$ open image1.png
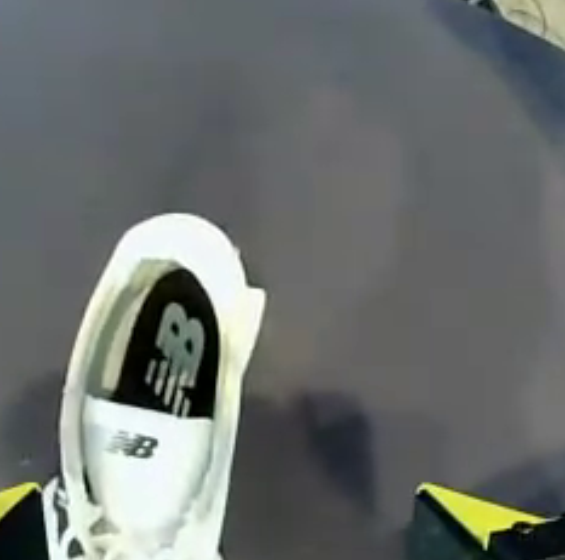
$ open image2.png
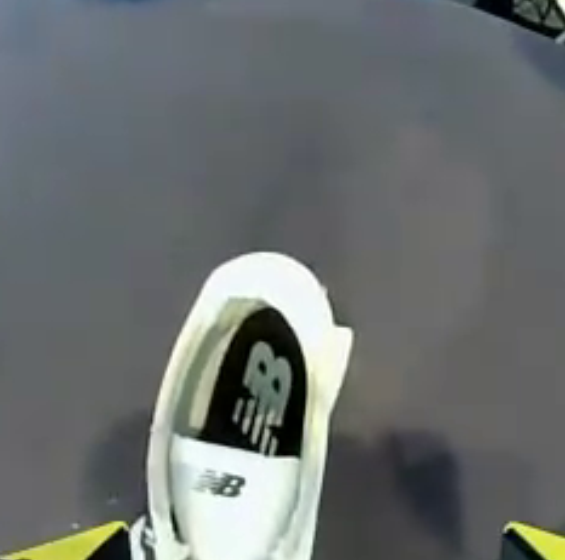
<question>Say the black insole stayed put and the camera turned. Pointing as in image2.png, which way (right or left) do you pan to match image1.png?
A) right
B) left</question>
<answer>A</answer>
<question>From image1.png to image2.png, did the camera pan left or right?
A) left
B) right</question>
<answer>A</answer>
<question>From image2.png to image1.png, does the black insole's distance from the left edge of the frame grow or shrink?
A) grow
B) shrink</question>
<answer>B</answer>
